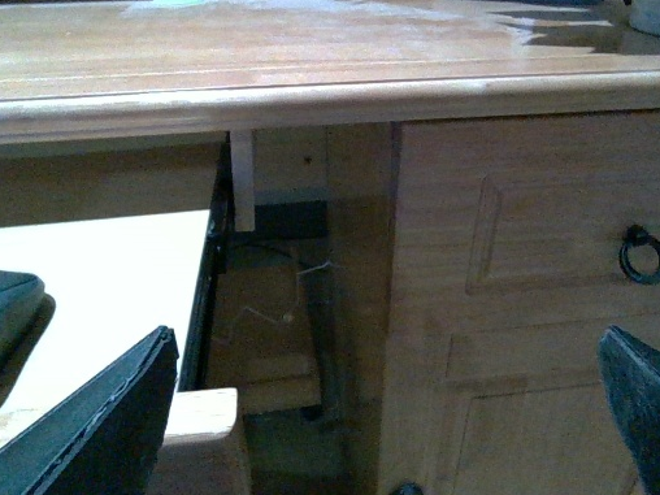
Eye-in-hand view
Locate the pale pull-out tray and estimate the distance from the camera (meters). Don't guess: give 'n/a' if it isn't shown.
column 95, row 290, 0.270m

